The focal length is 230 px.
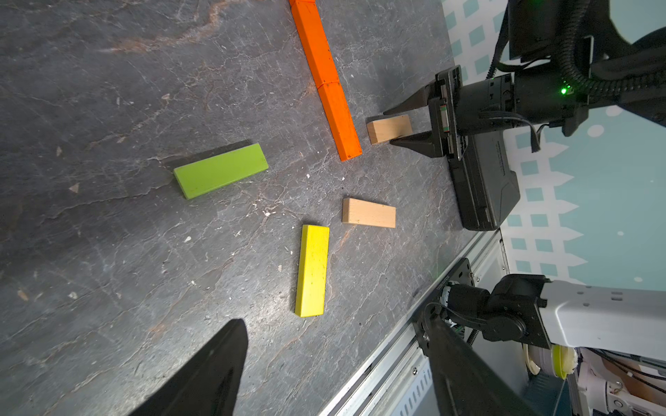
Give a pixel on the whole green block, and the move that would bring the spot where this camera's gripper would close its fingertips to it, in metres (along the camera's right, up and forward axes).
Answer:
(221, 170), offset (-0.100, 0.076, 0.108)

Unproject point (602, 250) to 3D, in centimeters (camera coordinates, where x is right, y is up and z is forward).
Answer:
(54.7, -9.5, 47.6)

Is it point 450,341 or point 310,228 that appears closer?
point 450,341

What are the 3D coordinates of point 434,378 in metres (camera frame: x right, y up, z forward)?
(0.038, -0.064, 0.090)

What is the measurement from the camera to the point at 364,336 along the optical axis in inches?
11.93

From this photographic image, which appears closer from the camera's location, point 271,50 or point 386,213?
point 271,50

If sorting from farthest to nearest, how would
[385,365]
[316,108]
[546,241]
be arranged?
[546,241] > [385,365] > [316,108]

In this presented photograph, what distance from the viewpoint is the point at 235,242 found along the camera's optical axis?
0.712 ft

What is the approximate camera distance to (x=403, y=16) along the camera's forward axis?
421 mm

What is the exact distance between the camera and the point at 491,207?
0.442m

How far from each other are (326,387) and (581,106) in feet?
1.235

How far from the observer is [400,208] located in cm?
36.9

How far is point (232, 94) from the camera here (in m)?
0.226

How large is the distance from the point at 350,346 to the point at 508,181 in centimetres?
47.1

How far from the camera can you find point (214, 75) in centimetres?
21.7

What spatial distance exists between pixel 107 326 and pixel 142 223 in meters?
0.069

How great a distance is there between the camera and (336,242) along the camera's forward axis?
28.7cm

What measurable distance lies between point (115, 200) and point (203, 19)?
16.8 centimetres
